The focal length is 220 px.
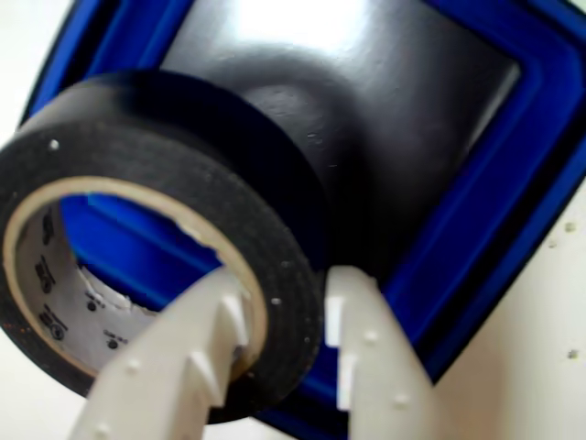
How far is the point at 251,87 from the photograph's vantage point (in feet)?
0.52

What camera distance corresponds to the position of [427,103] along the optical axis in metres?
0.15

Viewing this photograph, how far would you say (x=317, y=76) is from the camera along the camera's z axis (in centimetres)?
15.4

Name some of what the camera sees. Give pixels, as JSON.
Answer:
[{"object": "black tape roll", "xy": [228, 184]}, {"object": "blue box", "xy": [514, 174]}]

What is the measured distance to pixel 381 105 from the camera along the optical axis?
0.15 metres

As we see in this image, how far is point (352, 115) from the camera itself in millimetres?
156
